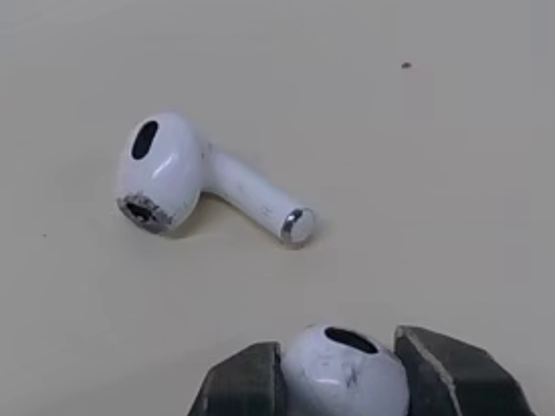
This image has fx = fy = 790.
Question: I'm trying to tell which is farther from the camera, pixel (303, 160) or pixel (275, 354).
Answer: Pixel (303, 160) is further.

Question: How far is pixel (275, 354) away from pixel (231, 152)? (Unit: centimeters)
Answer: Straight line: 4.7 centimeters.

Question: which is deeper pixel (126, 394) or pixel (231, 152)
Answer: Farther: pixel (231, 152)

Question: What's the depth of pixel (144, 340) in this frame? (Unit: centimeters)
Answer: Depth: 10.7 centimeters.

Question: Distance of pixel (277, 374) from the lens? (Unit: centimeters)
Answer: 8.6 centimeters, roughly.

